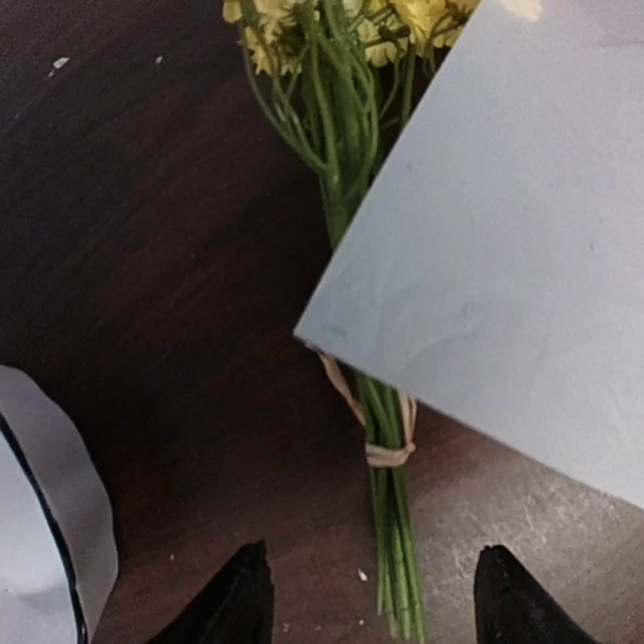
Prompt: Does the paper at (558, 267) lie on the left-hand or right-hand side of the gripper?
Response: right

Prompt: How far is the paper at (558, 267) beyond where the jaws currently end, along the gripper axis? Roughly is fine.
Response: about 0.06 m

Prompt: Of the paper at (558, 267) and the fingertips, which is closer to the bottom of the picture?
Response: the fingertips

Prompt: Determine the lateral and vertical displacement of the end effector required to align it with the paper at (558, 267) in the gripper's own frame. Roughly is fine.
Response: 0.06 m right, 0.05 m up

